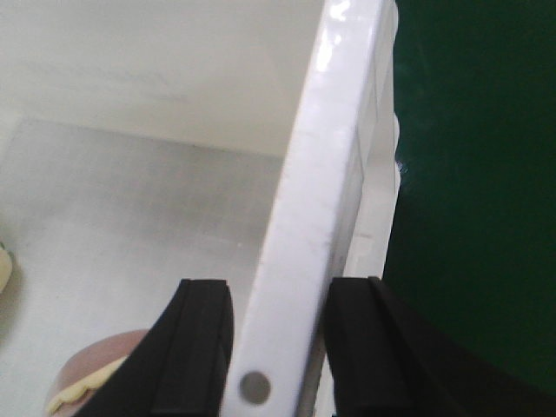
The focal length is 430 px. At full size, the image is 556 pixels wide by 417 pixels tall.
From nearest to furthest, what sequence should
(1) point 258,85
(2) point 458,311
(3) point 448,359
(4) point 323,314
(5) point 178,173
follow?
(3) point 448,359 → (4) point 323,314 → (1) point 258,85 → (2) point 458,311 → (5) point 178,173

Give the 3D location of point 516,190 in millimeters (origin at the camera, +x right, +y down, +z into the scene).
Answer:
(175, -4, 319)

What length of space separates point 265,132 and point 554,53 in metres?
0.24

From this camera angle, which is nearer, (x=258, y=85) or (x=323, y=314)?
(x=323, y=314)

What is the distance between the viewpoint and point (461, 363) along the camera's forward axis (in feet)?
0.24

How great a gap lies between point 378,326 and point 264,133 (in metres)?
0.24

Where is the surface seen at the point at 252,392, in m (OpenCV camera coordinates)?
(-0.005, 0.039, 0.086)

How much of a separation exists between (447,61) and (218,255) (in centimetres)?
25.2

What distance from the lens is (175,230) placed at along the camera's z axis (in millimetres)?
359

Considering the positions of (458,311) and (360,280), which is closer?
(360,280)

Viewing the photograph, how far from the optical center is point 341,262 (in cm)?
11.7

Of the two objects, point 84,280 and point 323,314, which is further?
point 84,280

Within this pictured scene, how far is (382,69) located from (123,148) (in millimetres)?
312

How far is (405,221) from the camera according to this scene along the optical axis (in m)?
0.33

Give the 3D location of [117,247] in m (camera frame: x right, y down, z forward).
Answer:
(-0.136, 0.044, 0.366)

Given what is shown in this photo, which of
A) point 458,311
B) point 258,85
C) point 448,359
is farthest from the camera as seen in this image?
point 458,311

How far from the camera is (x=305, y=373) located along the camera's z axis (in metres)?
0.09

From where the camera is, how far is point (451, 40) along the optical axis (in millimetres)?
365

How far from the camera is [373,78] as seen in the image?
12.4 centimetres

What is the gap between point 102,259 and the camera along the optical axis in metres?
0.37

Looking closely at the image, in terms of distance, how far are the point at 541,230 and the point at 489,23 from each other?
17.3 centimetres

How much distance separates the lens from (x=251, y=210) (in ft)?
1.14

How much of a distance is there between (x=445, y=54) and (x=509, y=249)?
0.17 metres
